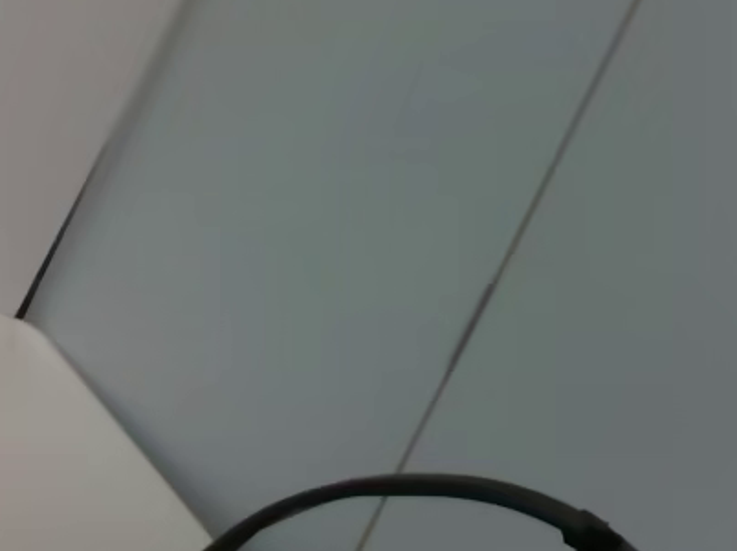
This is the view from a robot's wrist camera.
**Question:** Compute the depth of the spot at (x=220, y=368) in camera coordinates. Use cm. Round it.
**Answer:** 68 cm

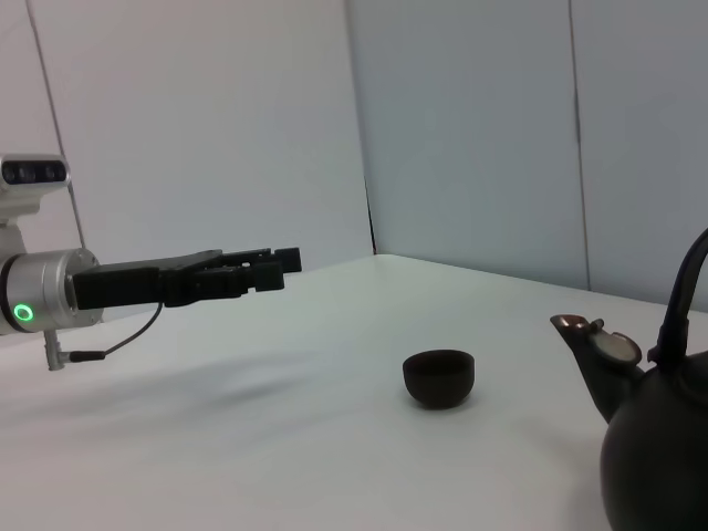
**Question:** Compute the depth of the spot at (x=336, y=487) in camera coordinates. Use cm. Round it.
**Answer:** 39 cm

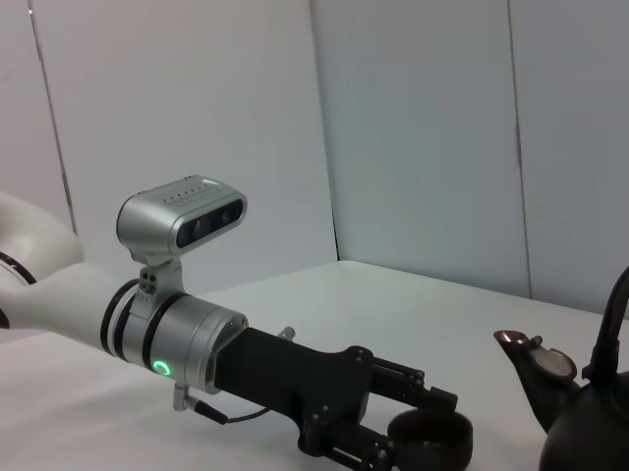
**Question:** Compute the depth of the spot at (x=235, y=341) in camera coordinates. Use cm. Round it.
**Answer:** 38 cm

